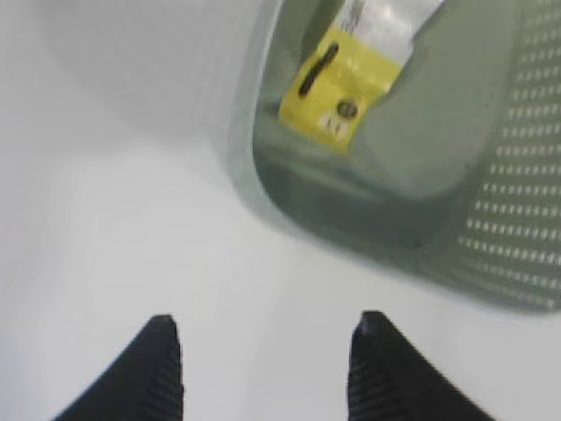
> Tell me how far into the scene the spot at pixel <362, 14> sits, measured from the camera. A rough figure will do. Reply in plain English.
The depth of the spot at pixel <362, 14> is 29 cm.
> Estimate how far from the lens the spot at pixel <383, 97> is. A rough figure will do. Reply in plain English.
The depth of the spot at pixel <383, 97> is 31 cm.
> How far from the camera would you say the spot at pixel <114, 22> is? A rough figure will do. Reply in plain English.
Seen from the camera, the spot at pixel <114, 22> lies at a depth of 28 cm.
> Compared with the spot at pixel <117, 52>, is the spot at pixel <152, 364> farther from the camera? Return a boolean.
False
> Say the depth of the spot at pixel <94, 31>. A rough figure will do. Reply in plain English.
The spot at pixel <94, 31> lies at roughly 27 cm from the camera.
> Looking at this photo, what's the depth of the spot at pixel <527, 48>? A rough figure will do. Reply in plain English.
In camera coordinates, the spot at pixel <527, 48> has a depth of 33 cm.
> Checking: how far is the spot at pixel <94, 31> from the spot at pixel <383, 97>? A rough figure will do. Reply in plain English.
distance from the spot at pixel <94, 31> to the spot at pixel <383, 97> is roughly 14 cm
